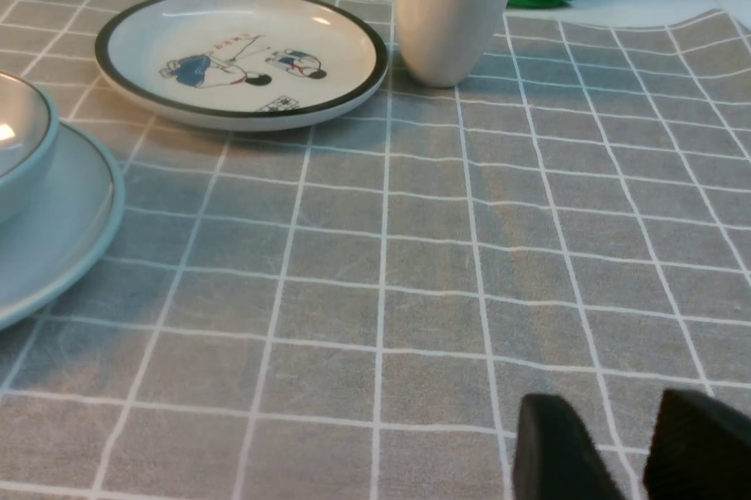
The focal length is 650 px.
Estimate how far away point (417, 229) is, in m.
0.34
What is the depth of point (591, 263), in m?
0.34
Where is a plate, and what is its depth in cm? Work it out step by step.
Pixel: (237, 65)
Edge pixels: (98, 65), (386, 65)
Size in the image = 386 - 98 = 288 px
Physical size ≈ 17.5 cm
Depth = focal length × physical size / size in the image = 650 × 17.5 / 288 = 39.5 cm
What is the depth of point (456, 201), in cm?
36.4
